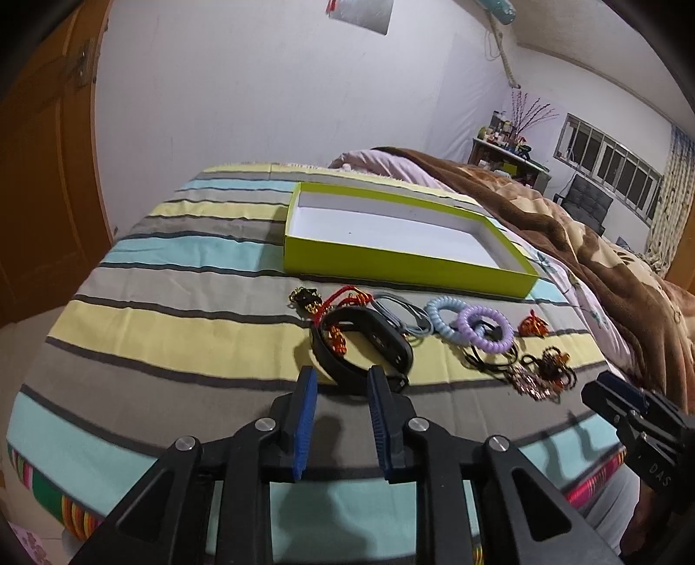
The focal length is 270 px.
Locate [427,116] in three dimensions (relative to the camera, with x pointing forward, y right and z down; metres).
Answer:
(1.515, 0.599, -1.355)

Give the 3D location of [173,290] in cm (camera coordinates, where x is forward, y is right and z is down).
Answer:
(18.4, -13.9, -1.1)

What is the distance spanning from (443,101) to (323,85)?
3.452 ft

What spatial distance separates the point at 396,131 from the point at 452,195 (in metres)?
1.336

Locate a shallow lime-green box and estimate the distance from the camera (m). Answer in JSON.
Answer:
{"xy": [391, 260], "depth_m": 0.221}

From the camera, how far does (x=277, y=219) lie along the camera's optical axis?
0.296 meters

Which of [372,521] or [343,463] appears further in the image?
[343,463]

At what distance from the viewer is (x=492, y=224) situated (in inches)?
13.36

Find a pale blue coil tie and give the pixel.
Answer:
[442, 317]

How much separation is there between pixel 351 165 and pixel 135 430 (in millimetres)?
834

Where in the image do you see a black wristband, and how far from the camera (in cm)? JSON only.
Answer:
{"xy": [360, 343], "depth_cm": 18.2}

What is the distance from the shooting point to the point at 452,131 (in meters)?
1.752

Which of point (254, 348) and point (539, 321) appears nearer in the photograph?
point (254, 348)

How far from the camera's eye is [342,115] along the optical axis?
1226mm

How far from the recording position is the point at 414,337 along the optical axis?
0.195 meters

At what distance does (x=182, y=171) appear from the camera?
97.2 cm

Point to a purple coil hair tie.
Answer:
(484, 326)

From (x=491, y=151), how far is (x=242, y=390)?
282.2 centimetres

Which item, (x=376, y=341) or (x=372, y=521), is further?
(x=376, y=341)

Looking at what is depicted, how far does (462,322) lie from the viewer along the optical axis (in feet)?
0.631

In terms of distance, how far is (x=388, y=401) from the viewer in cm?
9.1
